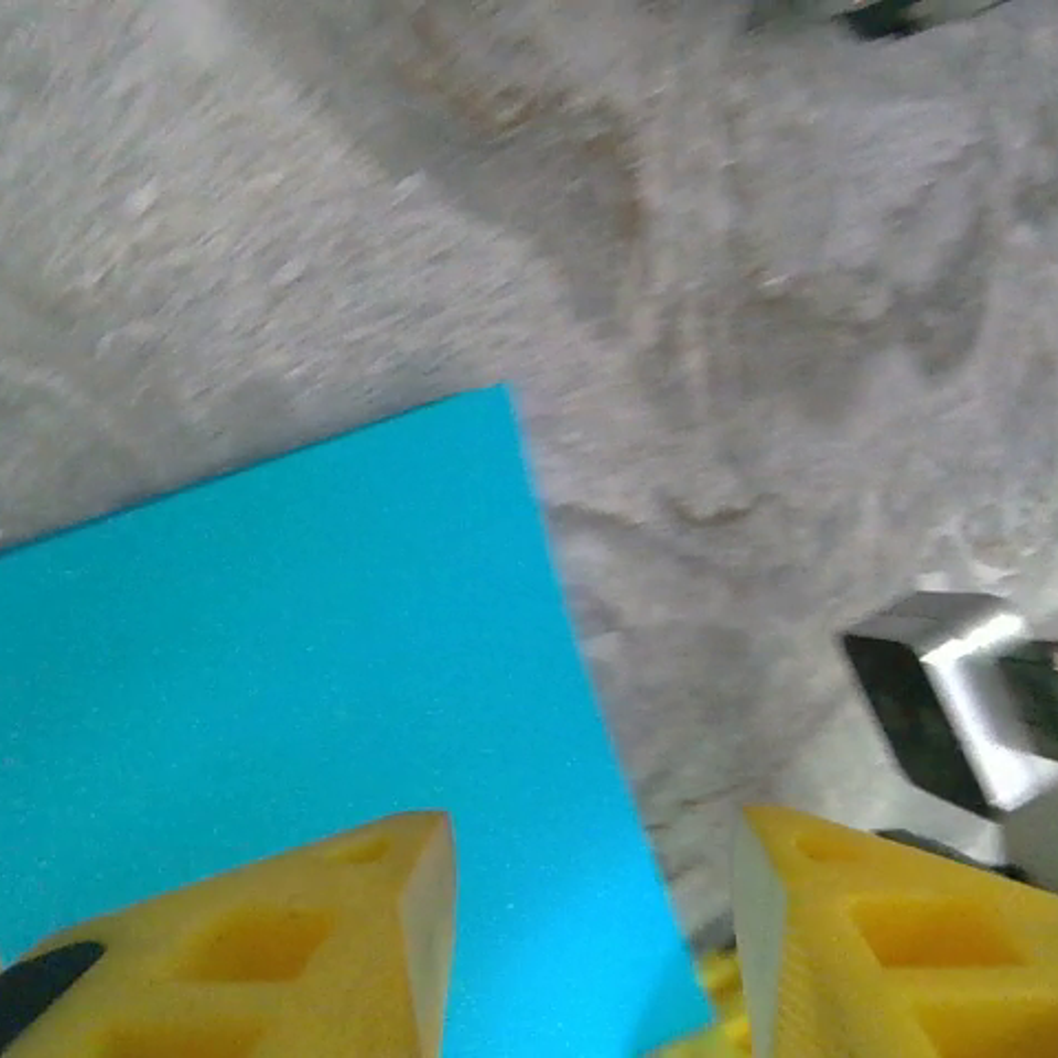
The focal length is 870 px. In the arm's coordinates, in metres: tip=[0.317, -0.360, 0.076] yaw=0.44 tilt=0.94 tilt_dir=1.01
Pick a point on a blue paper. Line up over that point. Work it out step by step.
Blue paper: at (298, 649)
Where the gripper would land: (305, 761)
Gap right in the picture ≈ -0.001 m
Gap up in the picture ≈ 0.017 m
Picture right, in the arm's axes = (cos(yaw), sin(yaw)) = (cos(0.44), sin(0.44)) = (0.905, 0.426)
Picture up, in the arm's axes = (-sin(yaw), cos(yaw)) = (-0.426, 0.905)
Move = gap right × picture right + gap up × picture up = -0.001 × (0.905, 0.426) + 0.017 × (-0.426, 0.905) = (-0.008, 0.015) m
New position = tip + move = (0.317, -0.360) + (-0.008, 0.015) = (0.309, -0.345) m
Length of the move = √((-0.008)² + 0.015²) = 0.017 m
Lined up to begin with (within 0.02 m)? 0.017 < 0.02, so yes
